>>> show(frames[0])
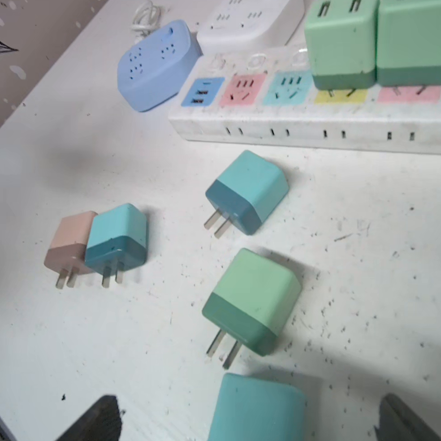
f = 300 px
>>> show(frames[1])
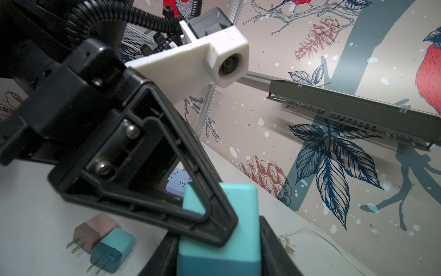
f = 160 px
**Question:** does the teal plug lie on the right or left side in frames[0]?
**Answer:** Left

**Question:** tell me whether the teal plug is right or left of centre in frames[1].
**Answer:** Left

